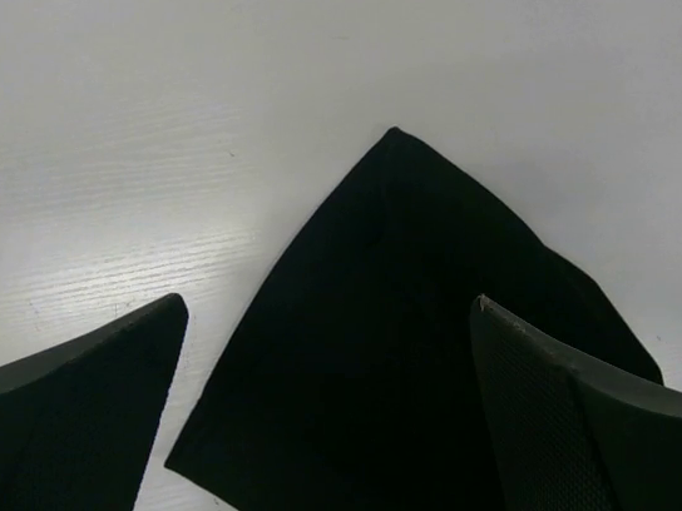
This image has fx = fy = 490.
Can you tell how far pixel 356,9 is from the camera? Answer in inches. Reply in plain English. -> The depth of pixel 356,9 is 14.5in.
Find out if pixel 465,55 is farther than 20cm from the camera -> Yep.
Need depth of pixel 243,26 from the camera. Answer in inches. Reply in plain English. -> The z-distance from the camera to pixel 243,26 is 14.0in.
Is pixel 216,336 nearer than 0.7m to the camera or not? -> Yep.
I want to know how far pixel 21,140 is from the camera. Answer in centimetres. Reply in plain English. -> The z-distance from the camera to pixel 21,140 is 33.6cm.
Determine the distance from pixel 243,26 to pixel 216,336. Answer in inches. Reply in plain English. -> Pixel 216,336 lies at a distance from pixel 243,26 of about 8.9in.
